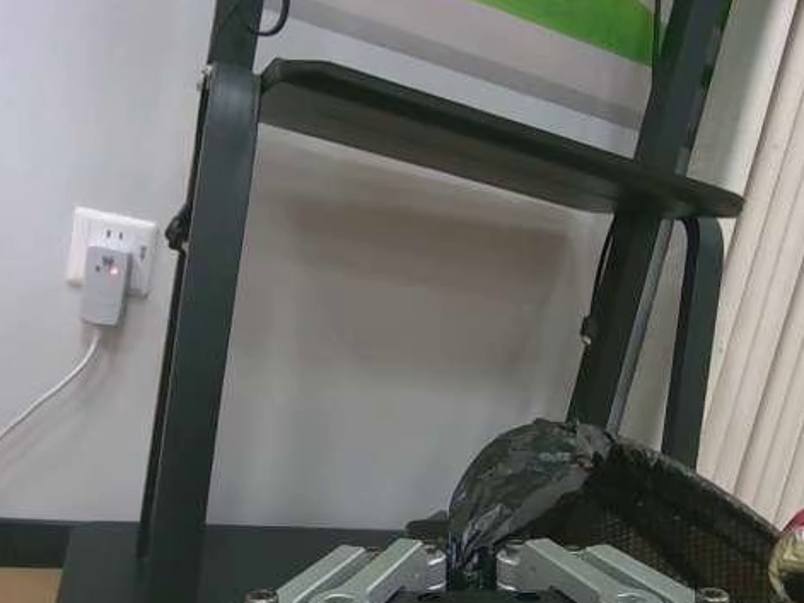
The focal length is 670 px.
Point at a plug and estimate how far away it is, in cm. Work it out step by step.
Pixel: (106, 265)
Opposite edges: (102, 325), (109, 249)
Apparent span = sqrt((109 - 102)**2 + (325 - 249)**2) = 76 px
Real span ~ 8.5 cm
Depth = focal length * real span / apparent span = 670 * 8.5 / 76 = 74.9 cm
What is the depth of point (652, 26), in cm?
91.5
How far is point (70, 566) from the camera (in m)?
0.678
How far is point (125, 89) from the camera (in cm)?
72.8
